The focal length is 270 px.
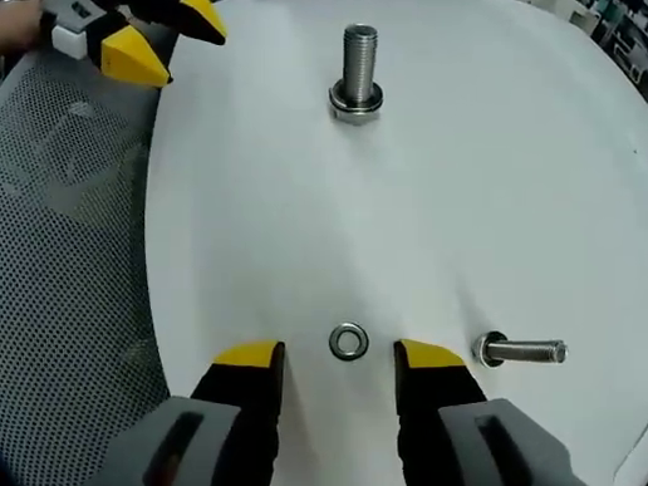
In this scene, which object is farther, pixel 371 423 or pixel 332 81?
pixel 332 81

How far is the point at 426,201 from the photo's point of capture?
0.489 feet

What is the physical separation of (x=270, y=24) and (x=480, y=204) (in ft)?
0.978

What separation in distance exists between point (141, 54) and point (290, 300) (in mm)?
139

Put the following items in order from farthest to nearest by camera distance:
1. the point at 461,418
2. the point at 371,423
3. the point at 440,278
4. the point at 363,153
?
the point at 363,153
the point at 440,278
the point at 371,423
the point at 461,418

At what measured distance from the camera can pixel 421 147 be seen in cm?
16.2

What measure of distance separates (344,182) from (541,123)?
0.210 m

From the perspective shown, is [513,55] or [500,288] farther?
[513,55]

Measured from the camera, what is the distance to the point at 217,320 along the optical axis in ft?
0.438

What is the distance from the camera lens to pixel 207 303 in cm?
13.7

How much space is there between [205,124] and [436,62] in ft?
0.716

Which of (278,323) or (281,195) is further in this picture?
(281,195)

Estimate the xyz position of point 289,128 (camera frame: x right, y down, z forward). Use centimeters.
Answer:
(-2.4, -7.9, 17.1)

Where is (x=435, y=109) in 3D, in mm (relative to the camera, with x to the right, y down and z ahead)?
(86, -101, 173)

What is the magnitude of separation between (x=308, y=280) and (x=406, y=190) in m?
0.078

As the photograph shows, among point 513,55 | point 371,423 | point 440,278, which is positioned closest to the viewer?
point 371,423

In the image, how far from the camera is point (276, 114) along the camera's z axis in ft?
0.578

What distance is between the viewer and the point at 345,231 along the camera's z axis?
5.74 inches

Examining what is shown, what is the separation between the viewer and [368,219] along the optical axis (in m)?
0.147

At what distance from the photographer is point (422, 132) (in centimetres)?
16.5

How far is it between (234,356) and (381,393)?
0.247ft

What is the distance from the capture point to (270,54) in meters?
0.205

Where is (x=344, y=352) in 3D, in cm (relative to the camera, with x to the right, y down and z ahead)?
(1.0, 5.5, 12.6)
